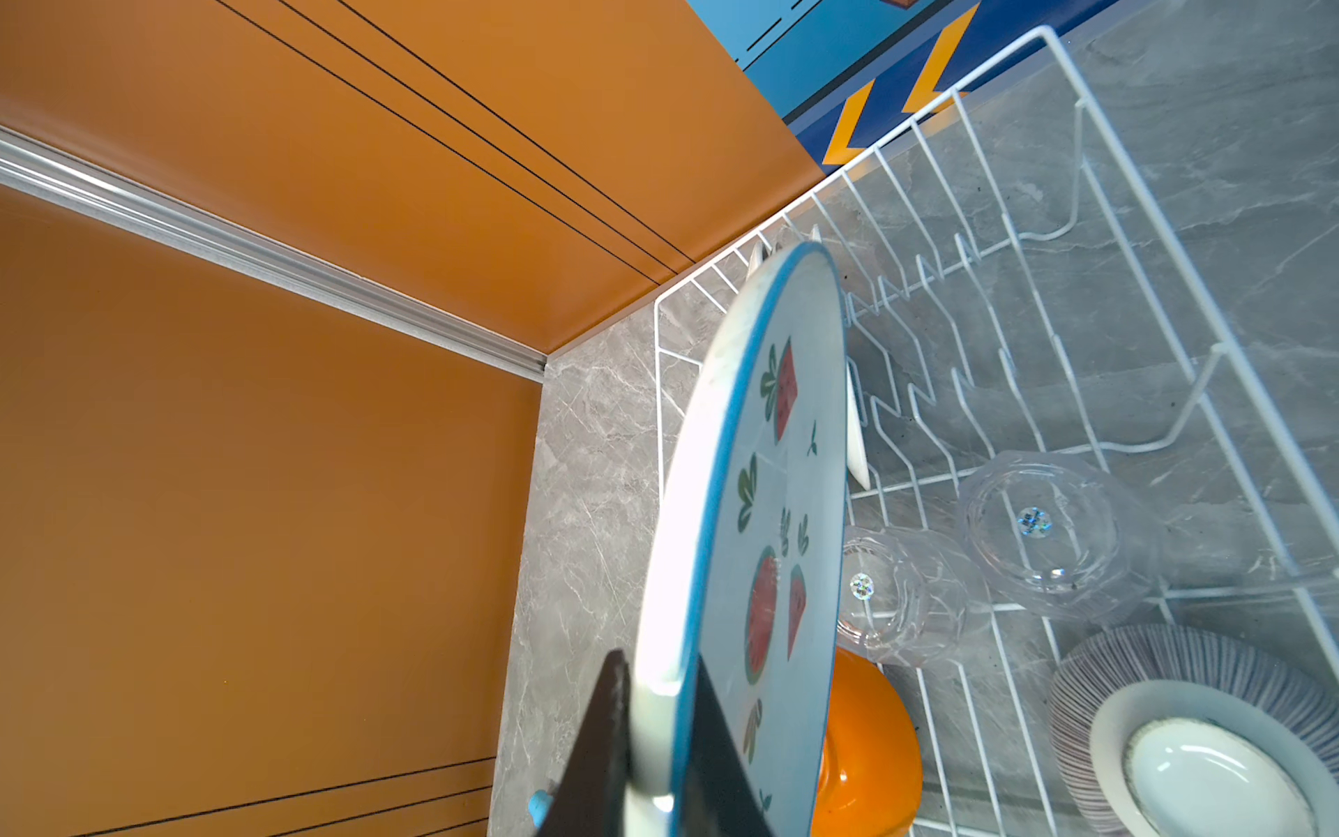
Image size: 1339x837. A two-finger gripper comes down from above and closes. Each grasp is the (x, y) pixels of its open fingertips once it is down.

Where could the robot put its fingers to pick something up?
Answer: [[1115, 308], [1175, 286]]

